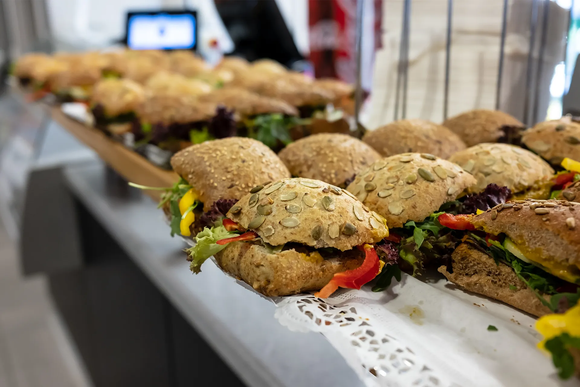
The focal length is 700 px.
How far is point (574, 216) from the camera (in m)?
0.410
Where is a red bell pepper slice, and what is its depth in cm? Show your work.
Position in the image: (354, 274)
Edge pixels: (319, 297), (378, 258)
Apparent size = sqrt((378 - 319)^2 + (297 - 258)^2) = 71 px
Actual size ≈ 4.5 cm
Distance = focal length * actual size / apparent size = 700 * 4.5 / 71 = 44.4 cm
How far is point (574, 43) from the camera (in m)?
0.638
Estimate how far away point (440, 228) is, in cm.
48.0
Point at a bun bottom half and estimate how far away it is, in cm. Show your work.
Position in the image: (282, 268)
Edge pixels: (217, 263), (361, 264)
Apparent size = sqrt((361 - 217)^2 + (264 - 263)^2) = 144 px
Actual size ≈ 9.1 cm
Distance = focal length * actual size / apparent size = 700 * 9.1 / 144 = 44.2 cm
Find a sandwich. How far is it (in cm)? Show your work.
Position in the image: (295, 239)
Edge pixels: (196, 241), (387, 234)
Apparent size = sqrt((387 - 196)^2 + (241 - 234)^2) = 191 px
Actual size ≈ 12.4 cm
Distance = focal length * actual size / apparent size = 700 * 12.4 / 191 = 45.4 cm
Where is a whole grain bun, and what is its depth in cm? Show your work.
Position in the image: (307, 215)
Edge pixels: (234, 205), (386, 227)
Apparent size = sqrt((386 - 234)^2 + (227 - 205)^2) = 154 px
Actual size ≈ 10.0 cm
Distance = focal length * actual size / apparent size = 700 * 10.0 / 154 = 45.5 cm
